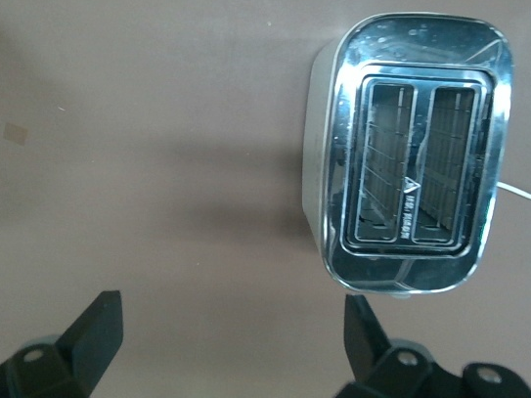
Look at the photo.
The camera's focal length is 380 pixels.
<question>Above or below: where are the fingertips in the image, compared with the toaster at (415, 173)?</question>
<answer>Below</answer>
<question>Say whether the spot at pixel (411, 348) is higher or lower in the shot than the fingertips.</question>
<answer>Lower</answer>
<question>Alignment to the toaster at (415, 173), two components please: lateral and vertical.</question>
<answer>5.8 in to the right, 1.3 in up</answer>
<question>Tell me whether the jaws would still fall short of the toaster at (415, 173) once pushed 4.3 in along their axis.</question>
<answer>Yes</answer>
